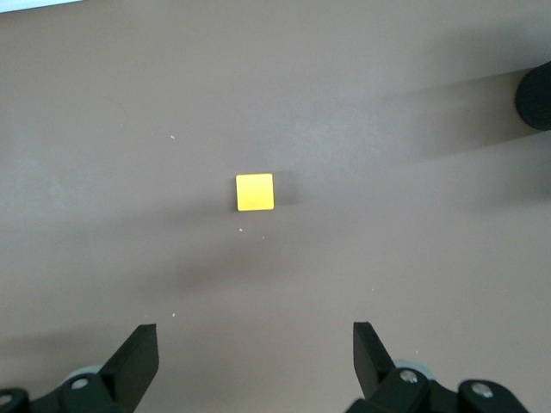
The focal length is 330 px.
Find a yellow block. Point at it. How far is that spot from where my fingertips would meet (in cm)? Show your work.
Where the fingertips would meet: at (255, 329), depth ~ 16.4 cm
Yellow block: at (255, 187), depth ~ 45.6 cm
Ahead = object depth - fingertip depth = 45.6 - 16.4 = 29.2 cm
Right of the fingertips ~ -2.0 cm
Down from the fingertips ~ -8.8 cm
Total distance = sqrt(ahead**2 + right**2 + down**2) = sqrt(29.2**2 + (-2.0)**2 + (-8.8)**2) = 30.6 cm
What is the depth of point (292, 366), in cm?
53.4
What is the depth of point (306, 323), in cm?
52.6
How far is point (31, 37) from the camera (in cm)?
48.2
